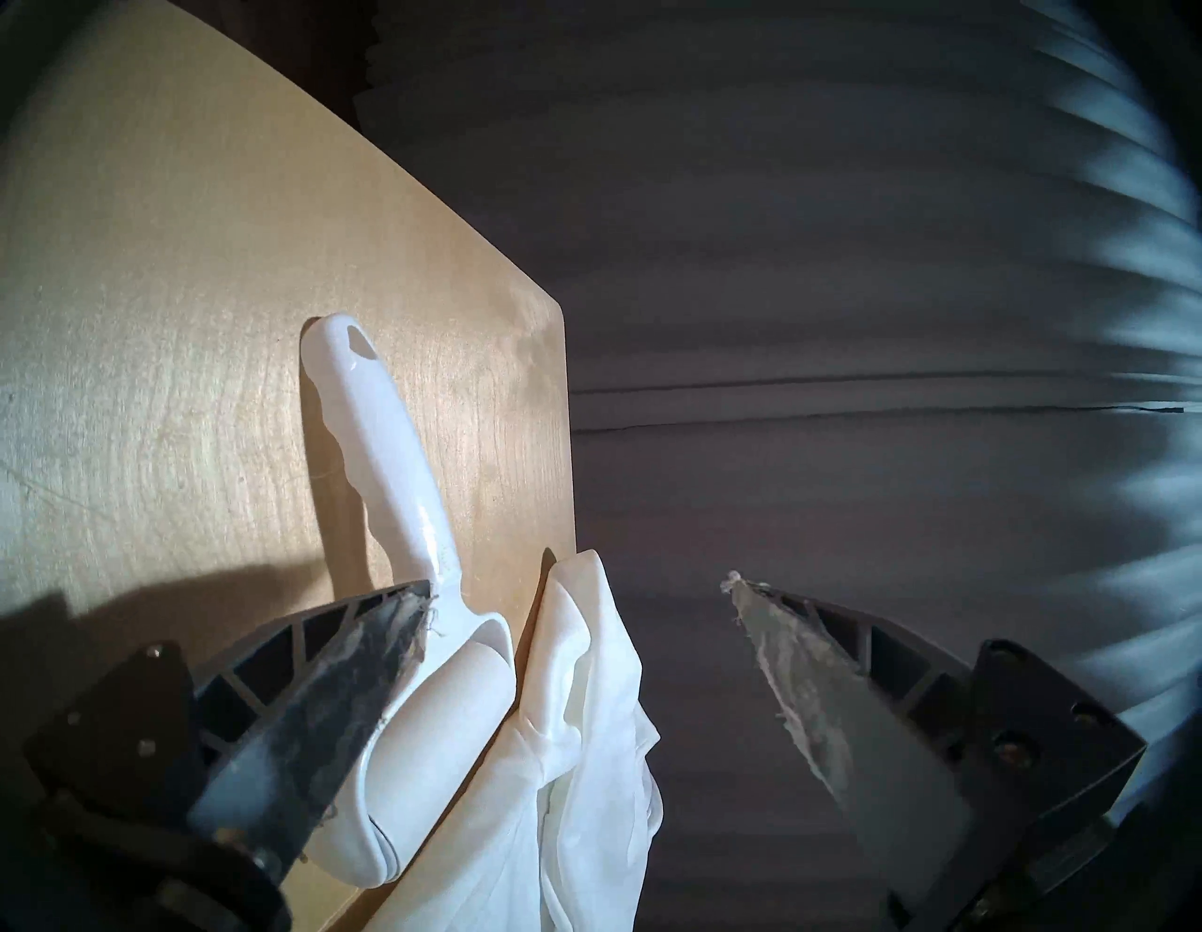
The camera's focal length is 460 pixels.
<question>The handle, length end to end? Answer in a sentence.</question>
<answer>The longest measurement of the handle is around 4.0 inches.</answer>
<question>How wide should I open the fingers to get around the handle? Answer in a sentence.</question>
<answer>The handle has a width of 1.0 inches.</answer>
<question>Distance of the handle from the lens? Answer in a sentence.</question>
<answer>The depth of the handle is 5.7 inches.</answer>
